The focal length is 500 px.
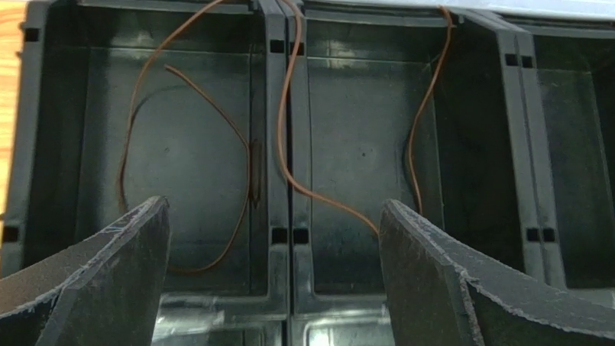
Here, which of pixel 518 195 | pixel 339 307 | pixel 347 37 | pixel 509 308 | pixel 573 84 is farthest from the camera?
pixel 573 84

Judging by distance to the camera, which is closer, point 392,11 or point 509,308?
point 509,308

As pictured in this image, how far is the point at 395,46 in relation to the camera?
0.319 m

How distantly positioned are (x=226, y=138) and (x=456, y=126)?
0.141 metres

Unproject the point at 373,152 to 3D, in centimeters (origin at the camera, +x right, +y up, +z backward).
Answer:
(4.2, 1.4, -32.2)

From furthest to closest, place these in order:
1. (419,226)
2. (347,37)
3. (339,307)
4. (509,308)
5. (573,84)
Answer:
(573,84) → (347,37) → (339,307) → (419,226) → (509,308)

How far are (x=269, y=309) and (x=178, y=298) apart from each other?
3.8cm

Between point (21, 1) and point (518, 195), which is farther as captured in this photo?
point (21, 1)

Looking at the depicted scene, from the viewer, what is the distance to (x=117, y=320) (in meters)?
0.099

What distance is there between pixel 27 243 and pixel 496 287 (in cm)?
18.9

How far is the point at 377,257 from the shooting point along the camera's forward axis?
31.2 centimetres

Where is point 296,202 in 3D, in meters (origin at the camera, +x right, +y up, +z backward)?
(-0.005, -0.013, -0.224)

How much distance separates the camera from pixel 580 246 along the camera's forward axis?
339 mm

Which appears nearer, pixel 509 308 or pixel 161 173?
pixel 509 308

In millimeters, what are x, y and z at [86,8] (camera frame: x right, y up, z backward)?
(-121, 90, -259)

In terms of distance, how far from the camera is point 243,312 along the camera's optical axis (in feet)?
0.688

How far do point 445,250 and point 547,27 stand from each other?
0.272 m

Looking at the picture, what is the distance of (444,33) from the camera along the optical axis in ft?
1.001

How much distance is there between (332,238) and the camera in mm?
308

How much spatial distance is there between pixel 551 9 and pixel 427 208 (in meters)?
0.151

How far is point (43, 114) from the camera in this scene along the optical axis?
214 millimetres

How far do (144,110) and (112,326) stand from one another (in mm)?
220

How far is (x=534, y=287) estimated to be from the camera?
87mm
